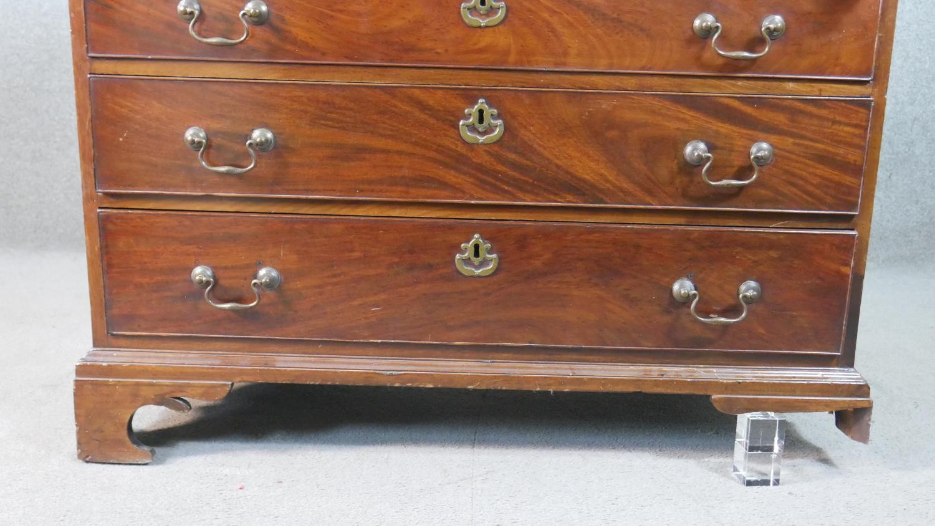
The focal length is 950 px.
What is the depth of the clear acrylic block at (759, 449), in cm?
153.0
